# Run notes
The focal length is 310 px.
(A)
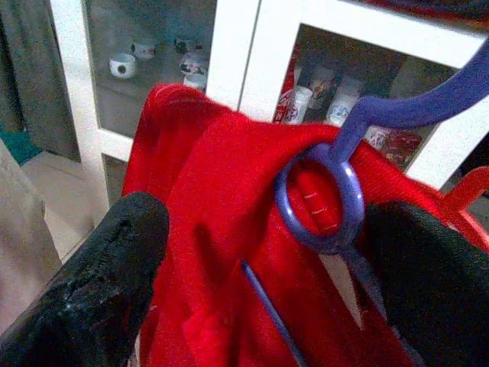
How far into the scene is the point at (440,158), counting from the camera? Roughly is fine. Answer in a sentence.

Looking through the camera, the point at (440,158) is about 48 centimetres away.

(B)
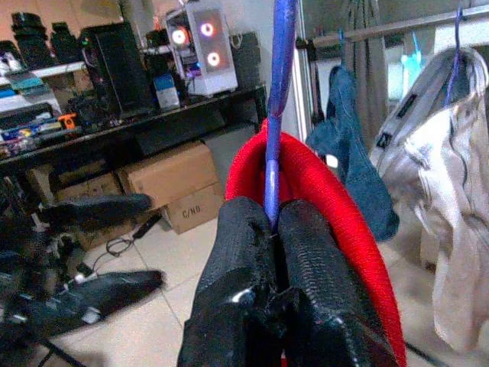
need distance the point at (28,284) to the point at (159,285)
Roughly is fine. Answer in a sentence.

In the real scene, the point at (28,284) and the point at (159,285) are separated by 8 centimetres, point to point.

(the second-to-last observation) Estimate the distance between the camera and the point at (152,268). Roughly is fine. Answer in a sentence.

The distance from the camera to the point at (152,268) comes out to 8 centimetres.

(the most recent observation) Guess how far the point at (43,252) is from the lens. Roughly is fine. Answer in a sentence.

The camera sees the point at (43,252) at a depth of 21 centimetres.

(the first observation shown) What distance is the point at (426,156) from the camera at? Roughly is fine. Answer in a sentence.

Seen from the camera, the point at (426,156) lies at a depth of 49 centimetres.

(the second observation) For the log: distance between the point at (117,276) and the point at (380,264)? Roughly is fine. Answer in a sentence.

The direct distance between the point at (117,276) and the point at (380,264) works out to 14 centimetres.

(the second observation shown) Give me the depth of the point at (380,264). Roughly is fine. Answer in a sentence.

From the lens, the point at (380,264) is about 8 centimetres away.

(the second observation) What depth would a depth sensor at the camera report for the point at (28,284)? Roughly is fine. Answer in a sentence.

Measured from the camera, the point at (28,284) is 18 centimetres away.

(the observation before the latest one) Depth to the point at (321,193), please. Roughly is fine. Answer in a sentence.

Looking through the camera, the point at (321,193) is about 11 centimetres away.

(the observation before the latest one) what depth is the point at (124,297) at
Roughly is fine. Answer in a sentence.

The camera depth at the point at (124,297) is 7 centimetres.

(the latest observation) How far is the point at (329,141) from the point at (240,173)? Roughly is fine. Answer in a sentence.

Going straight from the point at (329,141) to the point at (240,173) covers 58 centimetres.

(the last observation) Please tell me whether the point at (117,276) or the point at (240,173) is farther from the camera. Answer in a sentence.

Of the point at (117,276) and the point at (240,173), the one farther from the camera is the point at (117,276).

